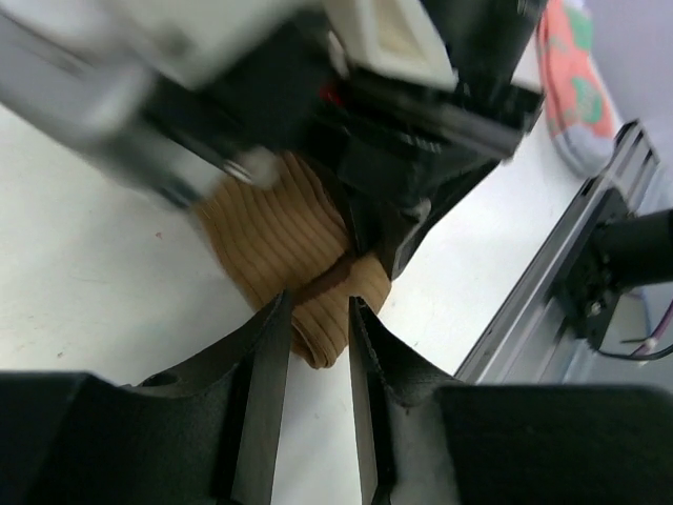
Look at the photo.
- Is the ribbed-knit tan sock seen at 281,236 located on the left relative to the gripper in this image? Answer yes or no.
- Yes.
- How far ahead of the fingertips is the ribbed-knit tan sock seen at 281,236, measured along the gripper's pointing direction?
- 4.6cm.
